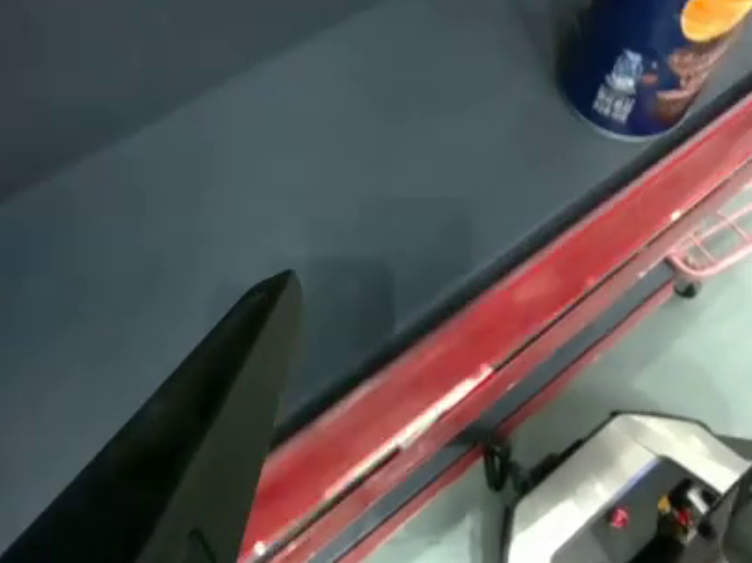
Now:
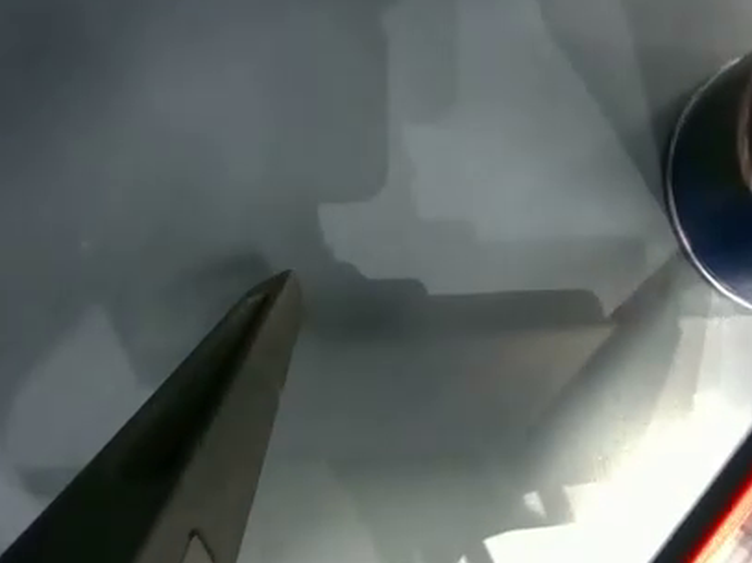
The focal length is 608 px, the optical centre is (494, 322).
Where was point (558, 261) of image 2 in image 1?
[519, 69]
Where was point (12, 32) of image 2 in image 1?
out of view
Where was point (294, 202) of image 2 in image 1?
[394, 19]
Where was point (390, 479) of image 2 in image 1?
[410, 143]
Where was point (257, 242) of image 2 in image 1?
[372, 30]
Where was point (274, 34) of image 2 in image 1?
out of view
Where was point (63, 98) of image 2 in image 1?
out of view
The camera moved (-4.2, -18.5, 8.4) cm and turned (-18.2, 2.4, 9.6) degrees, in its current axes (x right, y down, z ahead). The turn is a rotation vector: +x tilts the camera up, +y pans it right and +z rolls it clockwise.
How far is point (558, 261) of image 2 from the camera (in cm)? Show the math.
In image 1: (519, 69)
Lens distortion: small
Without the rotation = (519, 69) rotated by (18.2, -2.4, -9.6) degrees = (426, -201)
Parallax in y = -201 − 261 = -462 px
Pixels from centre = -201 − 322 = -523 px
Depth = (focal length × move down − pixels from centre × move ahead) / parallax = (608 × (-18.5) − (-523) × 8.4) / (-462) = (-11248 − (-4393.2)) / (-462) = -6854.8 / (-462) = 14.8 cm
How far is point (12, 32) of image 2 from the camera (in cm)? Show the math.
In image 1: out of view, so can't triangulate
Depth by eye ≈ 13.1 cm
